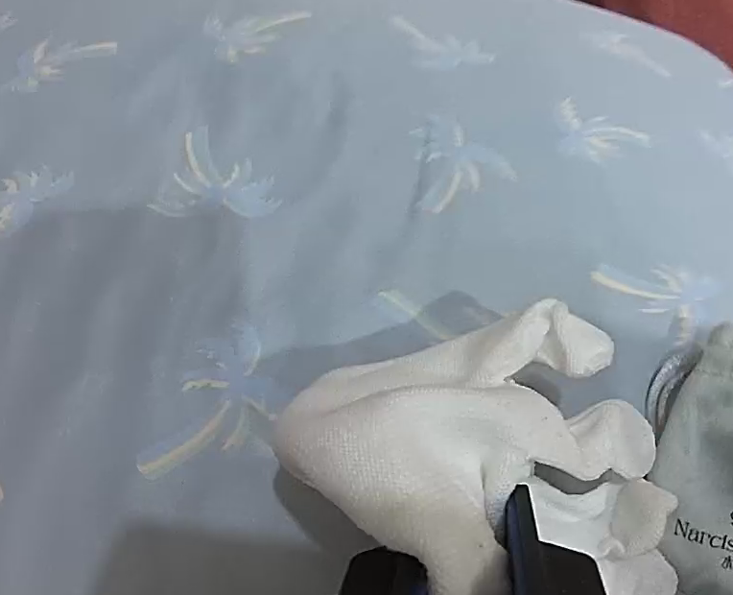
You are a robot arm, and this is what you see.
* **proximity winner the surface at x=602, y=65 vs the surface at x=80, y=286:** The surface at x=80, y=286.
* **nearer of the surface at x=159, y=214 and the surface at x=292, y=89:** The surface at x=159, y=214.
* **depth at the surface at x=187, y=358:** 0.165 m.
* **depth at the surface at x=503, y=284:** 0.193 m.
* **the surface at x=292, y=59 depth:** 0.241 m.
